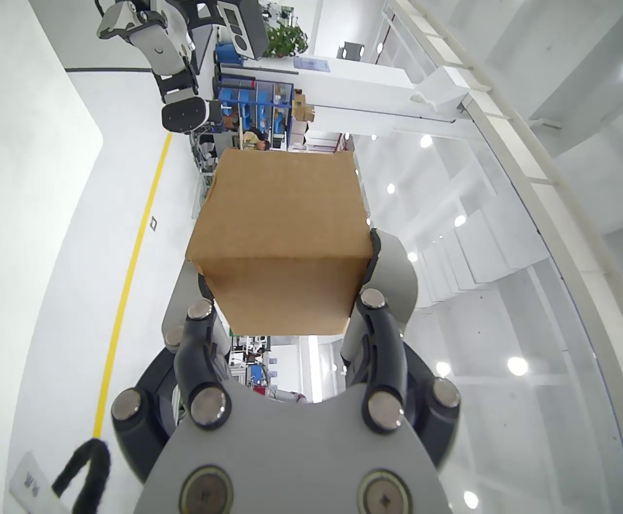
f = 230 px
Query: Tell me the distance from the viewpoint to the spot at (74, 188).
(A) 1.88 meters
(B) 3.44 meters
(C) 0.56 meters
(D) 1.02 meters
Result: C
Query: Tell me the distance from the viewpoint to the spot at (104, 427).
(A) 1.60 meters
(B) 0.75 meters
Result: A
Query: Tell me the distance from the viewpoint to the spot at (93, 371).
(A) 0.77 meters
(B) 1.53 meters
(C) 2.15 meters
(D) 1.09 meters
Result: B
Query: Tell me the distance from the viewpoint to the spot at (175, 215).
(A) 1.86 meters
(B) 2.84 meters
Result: B
